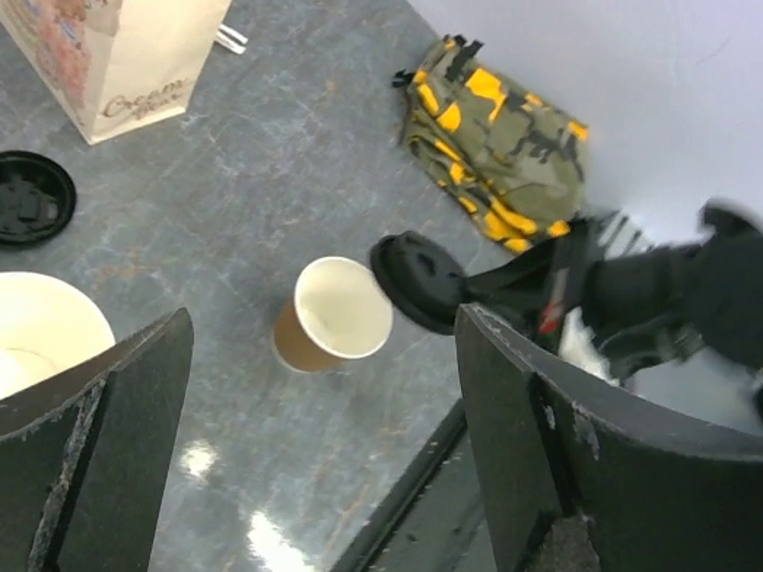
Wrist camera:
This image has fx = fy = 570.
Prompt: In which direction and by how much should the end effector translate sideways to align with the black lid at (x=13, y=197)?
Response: 26.1 centimetres to the left to line up with the black lid at (x=13, y=197).

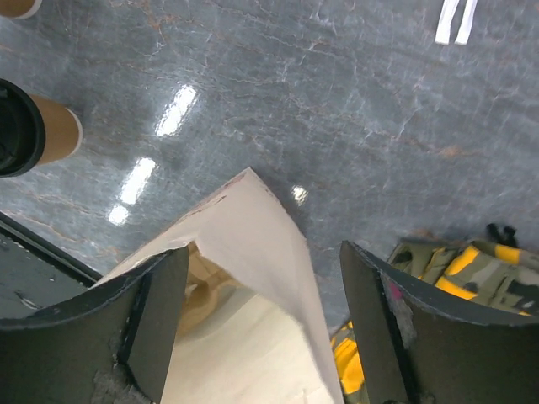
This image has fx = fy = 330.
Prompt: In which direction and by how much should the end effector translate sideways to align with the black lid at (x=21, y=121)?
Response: 21.5 centimetres to the left to line up with the black lid at (x=21, y=121).

